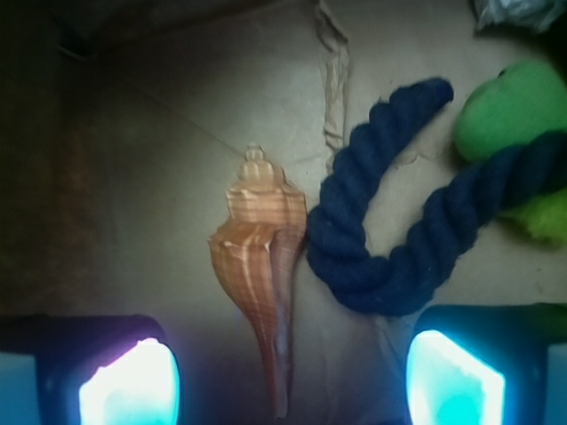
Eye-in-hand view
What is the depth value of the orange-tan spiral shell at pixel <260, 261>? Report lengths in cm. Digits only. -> 10.4
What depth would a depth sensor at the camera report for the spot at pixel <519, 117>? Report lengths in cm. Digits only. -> 9.2
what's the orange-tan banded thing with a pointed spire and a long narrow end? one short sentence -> It's a spiral seashell.
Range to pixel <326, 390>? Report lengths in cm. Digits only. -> 11.5
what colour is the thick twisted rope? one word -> Blue
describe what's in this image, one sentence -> A spiral seashell lies on a brownish surface beside a curved dark rope and some green items, with two glowing gripper fingertips at the bottom edge.
